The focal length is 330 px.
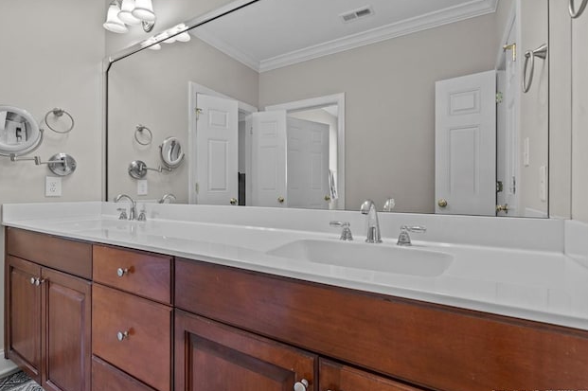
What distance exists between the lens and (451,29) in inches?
43.7

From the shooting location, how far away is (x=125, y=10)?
2.02 metres

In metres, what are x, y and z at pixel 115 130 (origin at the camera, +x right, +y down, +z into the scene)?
(-1.20, -0.44, 2.17)

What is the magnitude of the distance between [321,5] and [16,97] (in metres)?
1.76

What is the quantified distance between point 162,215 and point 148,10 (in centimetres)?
121

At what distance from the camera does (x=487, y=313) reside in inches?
20.5

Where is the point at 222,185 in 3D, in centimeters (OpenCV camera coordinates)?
(-37, -5, 168)

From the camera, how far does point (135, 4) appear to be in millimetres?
1938

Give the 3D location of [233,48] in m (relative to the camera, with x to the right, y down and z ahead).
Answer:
(-0.30, -0.73, 1.63)

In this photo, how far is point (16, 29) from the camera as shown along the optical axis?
184 cm

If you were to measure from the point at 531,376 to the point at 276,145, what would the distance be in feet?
3.96

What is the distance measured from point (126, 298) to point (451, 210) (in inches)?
44.6

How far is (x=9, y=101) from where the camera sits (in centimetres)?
180

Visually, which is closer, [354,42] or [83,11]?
[354,42]

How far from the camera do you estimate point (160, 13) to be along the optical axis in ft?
6.52

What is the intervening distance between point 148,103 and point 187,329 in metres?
1.57

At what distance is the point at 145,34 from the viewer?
208 cm

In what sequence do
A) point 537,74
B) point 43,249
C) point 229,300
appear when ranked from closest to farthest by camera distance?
point 229,300
point 537,74
point 43,249

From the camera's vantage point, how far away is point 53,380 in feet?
4.70

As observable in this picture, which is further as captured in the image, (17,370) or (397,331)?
(17,370)

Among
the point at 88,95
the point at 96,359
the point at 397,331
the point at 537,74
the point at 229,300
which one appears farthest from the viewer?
the point at 88,95

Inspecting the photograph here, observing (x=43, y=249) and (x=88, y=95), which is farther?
(x=88, y=95)

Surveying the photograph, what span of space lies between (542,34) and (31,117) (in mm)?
2391
